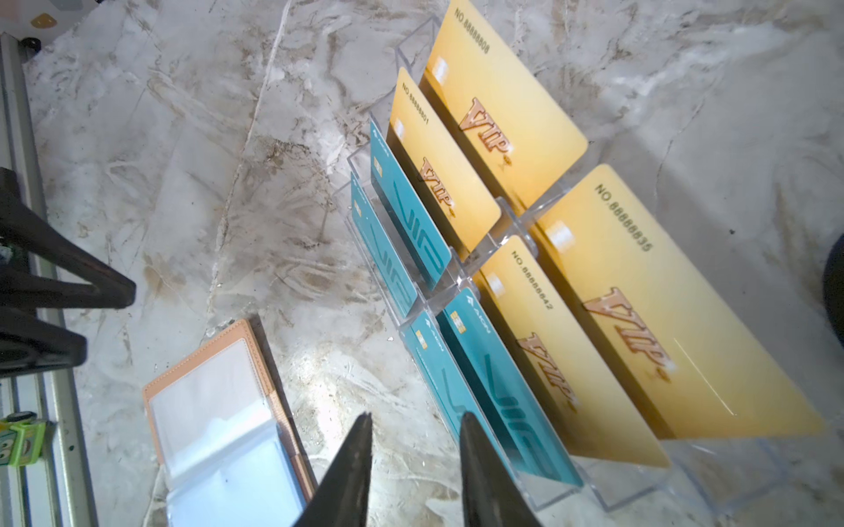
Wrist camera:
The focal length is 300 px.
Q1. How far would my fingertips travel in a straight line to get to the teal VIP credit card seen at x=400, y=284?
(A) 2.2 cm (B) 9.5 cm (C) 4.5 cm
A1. (B) 9.5 cm

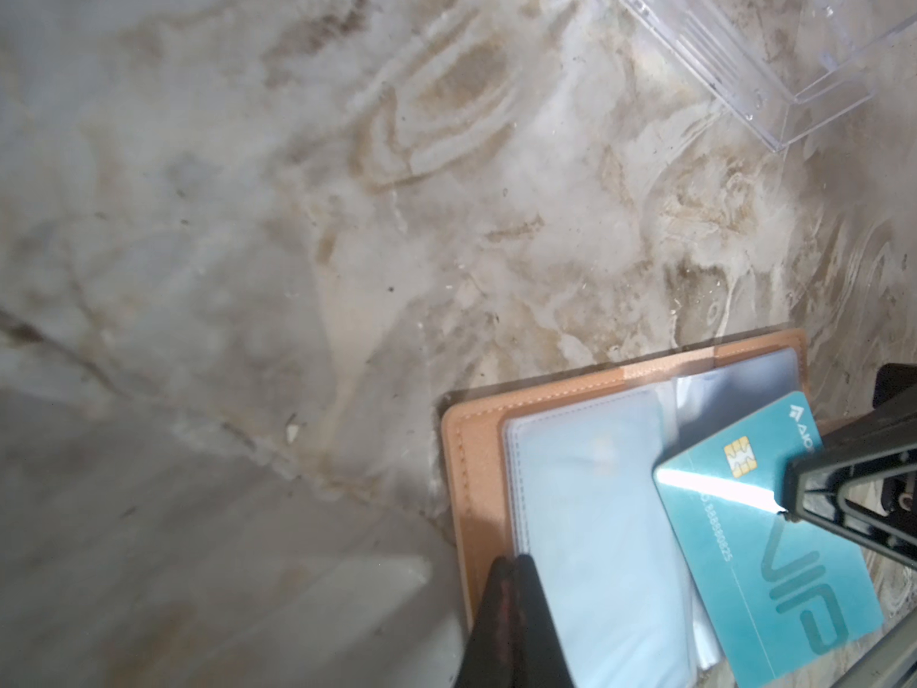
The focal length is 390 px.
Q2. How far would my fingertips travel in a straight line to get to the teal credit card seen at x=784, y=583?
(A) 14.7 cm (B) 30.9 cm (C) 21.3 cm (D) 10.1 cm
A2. (D) 10.1 cm

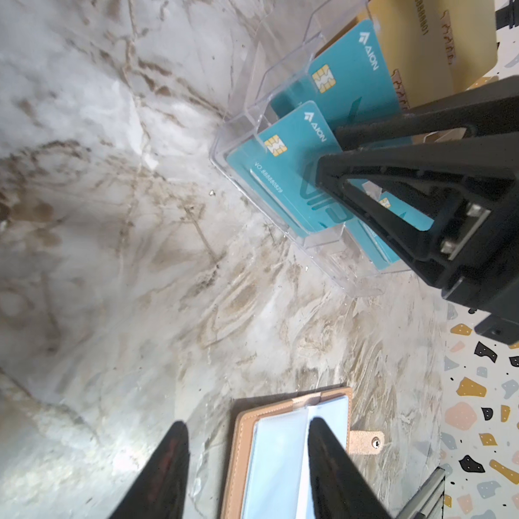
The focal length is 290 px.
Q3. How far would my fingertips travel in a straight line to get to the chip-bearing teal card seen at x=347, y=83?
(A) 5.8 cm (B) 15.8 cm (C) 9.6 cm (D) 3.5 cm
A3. (B) 15.8 cm

